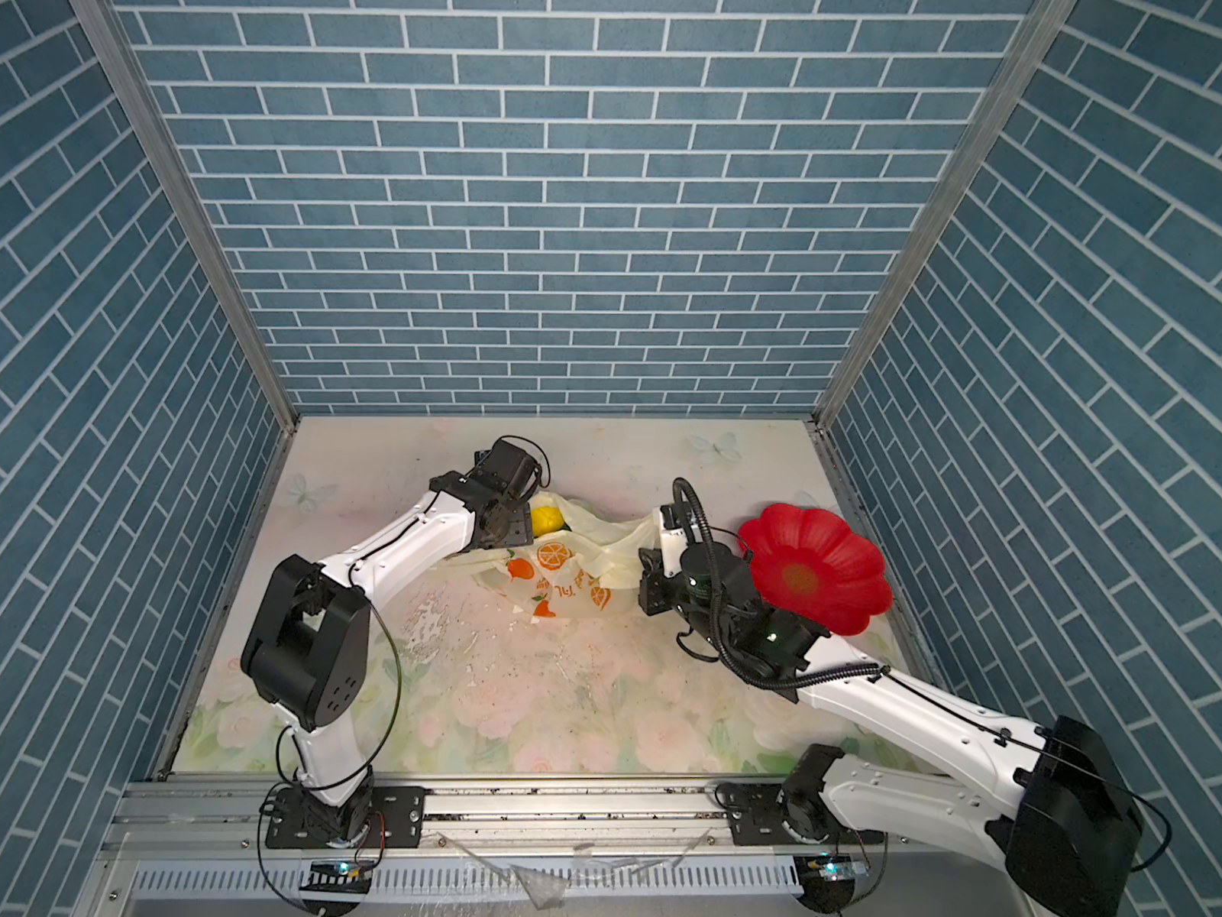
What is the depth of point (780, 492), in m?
1.11
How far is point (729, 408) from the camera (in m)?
1.27
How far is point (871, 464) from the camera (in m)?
1.12
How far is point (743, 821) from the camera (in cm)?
74.8
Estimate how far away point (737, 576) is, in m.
0.59
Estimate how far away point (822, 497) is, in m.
1.12
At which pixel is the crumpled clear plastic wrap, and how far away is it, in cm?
(533, 880), 71.1 cm
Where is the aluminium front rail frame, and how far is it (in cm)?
(180, 847), 73.6 cm
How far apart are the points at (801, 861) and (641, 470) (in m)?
0.67
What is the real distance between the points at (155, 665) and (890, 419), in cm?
131.1
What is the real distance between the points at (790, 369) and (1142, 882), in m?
1.56
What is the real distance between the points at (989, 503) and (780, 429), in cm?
45.1
